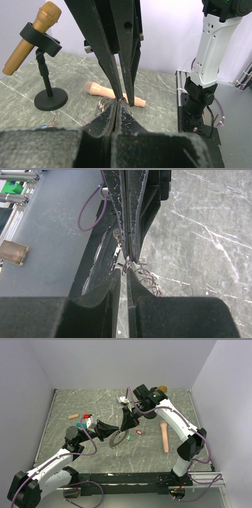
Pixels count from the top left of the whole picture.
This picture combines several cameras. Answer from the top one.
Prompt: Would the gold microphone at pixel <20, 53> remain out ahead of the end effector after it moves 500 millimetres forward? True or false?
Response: False

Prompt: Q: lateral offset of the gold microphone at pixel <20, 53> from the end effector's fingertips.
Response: Left by 274 millimetres

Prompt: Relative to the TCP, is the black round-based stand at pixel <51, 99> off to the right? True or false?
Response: False

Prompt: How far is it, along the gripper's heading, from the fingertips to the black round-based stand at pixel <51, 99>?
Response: 207 millimetres

